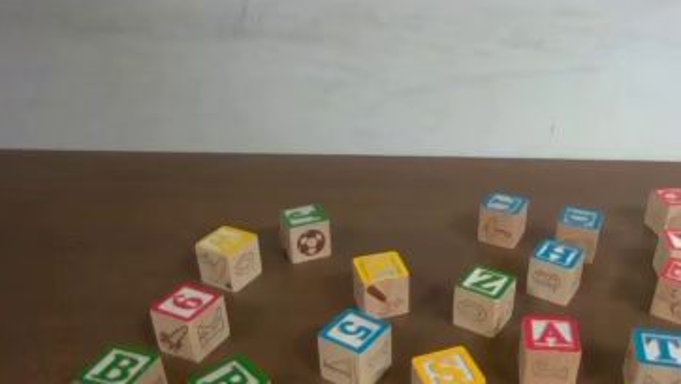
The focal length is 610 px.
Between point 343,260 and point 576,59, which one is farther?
point 576,59

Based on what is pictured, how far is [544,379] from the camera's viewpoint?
0.318 metres

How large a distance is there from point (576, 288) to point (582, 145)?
23.7cm

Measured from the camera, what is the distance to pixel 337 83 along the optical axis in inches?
23.63

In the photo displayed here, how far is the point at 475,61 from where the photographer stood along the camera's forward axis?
1.882 ft

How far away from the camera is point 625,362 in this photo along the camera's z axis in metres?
0.324

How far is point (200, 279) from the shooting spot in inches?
17.51

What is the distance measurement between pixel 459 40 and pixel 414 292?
0.265 metres

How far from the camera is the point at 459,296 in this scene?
1.210ft

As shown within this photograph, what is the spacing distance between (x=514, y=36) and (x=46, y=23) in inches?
16.63

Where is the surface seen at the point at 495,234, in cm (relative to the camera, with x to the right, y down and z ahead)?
(12.0, 3.2, 46.1)

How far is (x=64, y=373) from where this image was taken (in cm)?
36.7

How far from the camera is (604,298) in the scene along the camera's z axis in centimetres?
39.6

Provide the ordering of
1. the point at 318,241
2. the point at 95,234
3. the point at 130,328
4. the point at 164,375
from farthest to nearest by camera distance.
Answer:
the point at 95,234, the point at 318,241, the point at 130,328, the point at 164,375

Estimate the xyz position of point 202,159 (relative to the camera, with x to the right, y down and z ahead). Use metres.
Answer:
(-0.132, -0.031, 0.637)

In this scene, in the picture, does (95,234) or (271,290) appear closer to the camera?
(271,290)

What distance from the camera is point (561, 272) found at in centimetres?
38.1

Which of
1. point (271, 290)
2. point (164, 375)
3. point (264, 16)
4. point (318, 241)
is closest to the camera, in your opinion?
point (164, 375)

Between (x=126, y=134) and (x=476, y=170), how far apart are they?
0.346m

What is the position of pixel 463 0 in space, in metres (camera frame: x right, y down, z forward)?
(0.112, -0.171, 0.551)

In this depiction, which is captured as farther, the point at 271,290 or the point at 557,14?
the point at 557,14

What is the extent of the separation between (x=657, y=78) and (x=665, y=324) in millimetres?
290

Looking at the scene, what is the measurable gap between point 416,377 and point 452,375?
0.061ft
